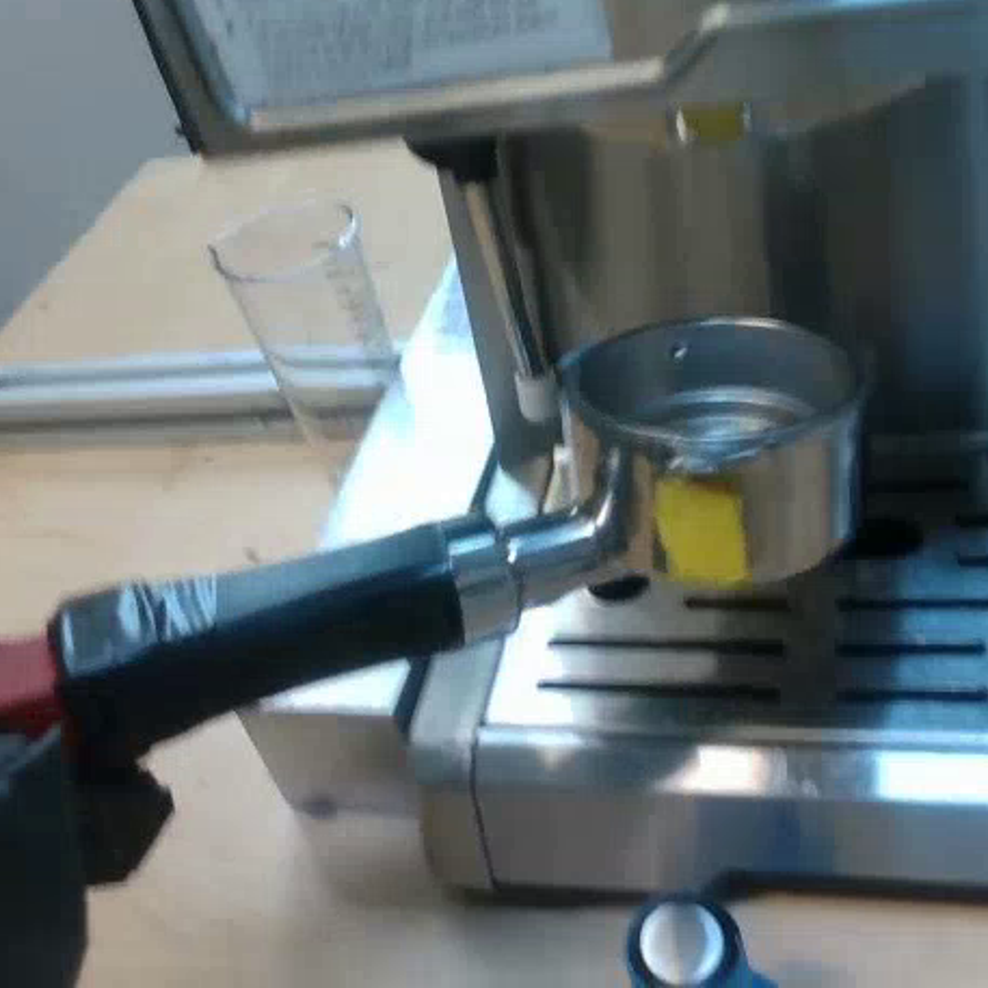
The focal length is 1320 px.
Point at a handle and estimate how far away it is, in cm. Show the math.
Position in the image: (156, 658)
Opposite edges: (60, 689), (456, 579)
Apparent size = √((456 - 60)² + (689 - 579)²) = 411 px
Physical size ≈ 7.3 cm
Depth = focal length × physical size / apparent size = 1320 × 7.3 / 411 = 23.4 cm
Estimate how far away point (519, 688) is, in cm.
36.1
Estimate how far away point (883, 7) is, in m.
0.21
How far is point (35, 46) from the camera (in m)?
1.33
